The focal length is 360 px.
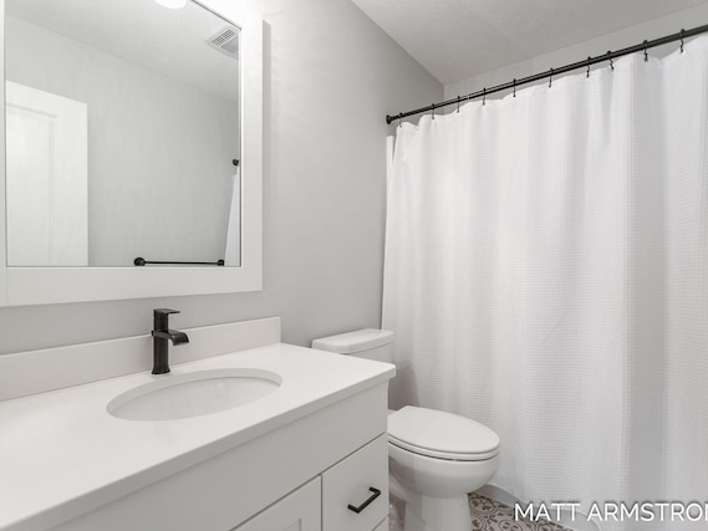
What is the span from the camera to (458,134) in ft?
5.76

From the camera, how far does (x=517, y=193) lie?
62.6 inches

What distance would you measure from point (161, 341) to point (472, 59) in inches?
88.5

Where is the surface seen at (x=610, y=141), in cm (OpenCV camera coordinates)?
(98, -47, 140)

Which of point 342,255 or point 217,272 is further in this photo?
point 342,255

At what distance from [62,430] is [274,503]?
1.31 feet

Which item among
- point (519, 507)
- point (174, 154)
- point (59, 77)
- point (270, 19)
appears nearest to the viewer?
point (59, 77)

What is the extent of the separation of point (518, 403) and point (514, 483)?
0.36 m

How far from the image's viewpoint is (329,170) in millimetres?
1605

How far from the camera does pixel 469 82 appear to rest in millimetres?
2405

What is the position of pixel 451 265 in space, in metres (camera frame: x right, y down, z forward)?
(0.47, 0.00, 1.76)

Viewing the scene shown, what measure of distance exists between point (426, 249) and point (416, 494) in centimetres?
106

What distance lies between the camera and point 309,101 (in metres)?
1.50

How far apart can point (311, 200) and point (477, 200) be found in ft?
2.51

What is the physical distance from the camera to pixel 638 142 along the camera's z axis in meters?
1.35

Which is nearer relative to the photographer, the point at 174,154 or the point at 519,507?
the point at 174,154

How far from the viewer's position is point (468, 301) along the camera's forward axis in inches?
67.0

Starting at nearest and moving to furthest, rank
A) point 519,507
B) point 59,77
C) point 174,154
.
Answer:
point 59,77 < point 174,154 < point 519,507

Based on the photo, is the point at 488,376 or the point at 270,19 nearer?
the point at 270,19

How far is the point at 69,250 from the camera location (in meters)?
0.88

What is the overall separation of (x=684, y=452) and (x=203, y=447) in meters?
1.61

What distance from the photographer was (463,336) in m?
1.71

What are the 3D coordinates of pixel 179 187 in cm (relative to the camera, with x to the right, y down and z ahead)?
(-54, -24, 112)
